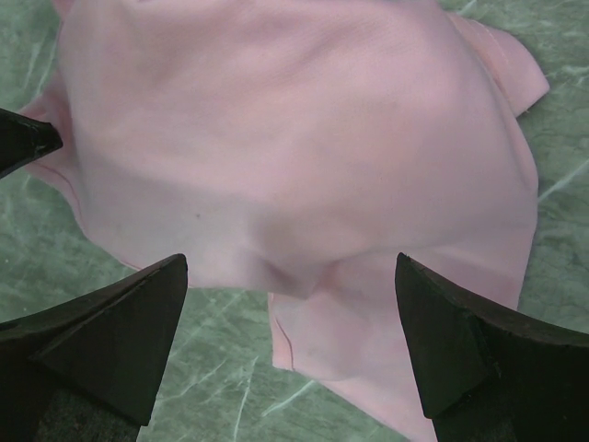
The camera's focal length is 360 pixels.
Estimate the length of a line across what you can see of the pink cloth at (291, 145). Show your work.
True span ≈ 27.1 cm
Opposite edges: (62, 22), (524, 271)
Apparent span = √((524 − 62)² + (271 − 22)²) = 525 px
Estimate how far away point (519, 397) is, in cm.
6.3
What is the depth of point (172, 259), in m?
0.137
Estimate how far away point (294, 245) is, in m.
0.178
